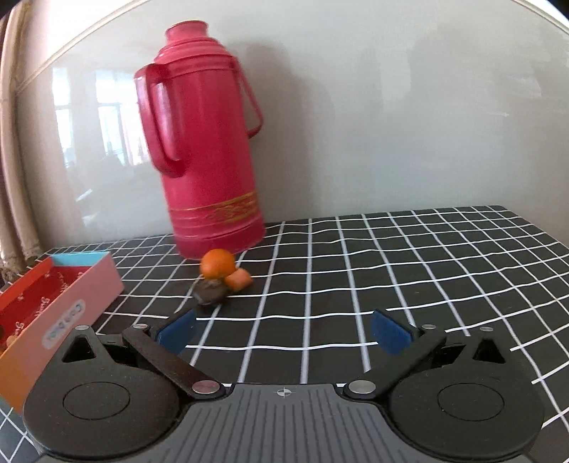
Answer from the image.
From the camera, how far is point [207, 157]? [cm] Estimated at 32.0cm.
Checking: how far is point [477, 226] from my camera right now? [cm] Point [477, 226] sits about 34.4cm away.
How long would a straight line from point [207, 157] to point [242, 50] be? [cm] Estimated: 23.8cm.
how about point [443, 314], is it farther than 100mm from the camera Yes
